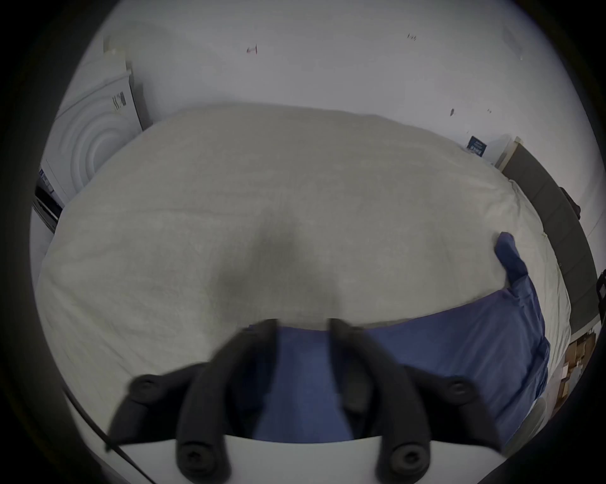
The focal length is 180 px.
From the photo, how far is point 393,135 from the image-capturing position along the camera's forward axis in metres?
0.468

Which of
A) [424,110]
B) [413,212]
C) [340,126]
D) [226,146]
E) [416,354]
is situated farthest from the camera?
[424,110]

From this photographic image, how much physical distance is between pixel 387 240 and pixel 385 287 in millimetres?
67

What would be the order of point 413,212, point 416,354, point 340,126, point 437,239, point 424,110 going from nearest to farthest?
point 416,354, point 437,239, point 413,212, point 340,126, point 424,110

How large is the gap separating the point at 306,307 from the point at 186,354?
12.8 centimetres

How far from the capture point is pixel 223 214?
21.4 cm

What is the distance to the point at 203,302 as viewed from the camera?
0.501 feet

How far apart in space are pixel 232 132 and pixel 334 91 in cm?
53.6

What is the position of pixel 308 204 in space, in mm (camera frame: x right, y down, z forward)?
(7, -52, 236)

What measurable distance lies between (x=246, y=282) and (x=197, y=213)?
0.406ft

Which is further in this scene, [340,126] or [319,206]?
[340,126]

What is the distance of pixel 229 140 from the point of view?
0.338 m

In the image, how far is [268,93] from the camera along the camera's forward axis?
59.7 centimetres

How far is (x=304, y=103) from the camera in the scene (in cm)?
63.7

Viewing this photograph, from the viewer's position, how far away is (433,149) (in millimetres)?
467

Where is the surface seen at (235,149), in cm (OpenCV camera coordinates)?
(-13.5, -18.6, 31.1)

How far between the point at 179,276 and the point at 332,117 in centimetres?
63.6

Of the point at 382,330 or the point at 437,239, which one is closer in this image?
the point at 382,330

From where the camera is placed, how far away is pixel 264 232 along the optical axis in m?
0.204

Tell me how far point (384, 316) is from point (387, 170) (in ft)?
0.933

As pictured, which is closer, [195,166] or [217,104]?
[195,166]

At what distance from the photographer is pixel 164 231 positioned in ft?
0.627

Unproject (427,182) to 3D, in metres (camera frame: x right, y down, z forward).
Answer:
(0.271, -0.131, 0.316)
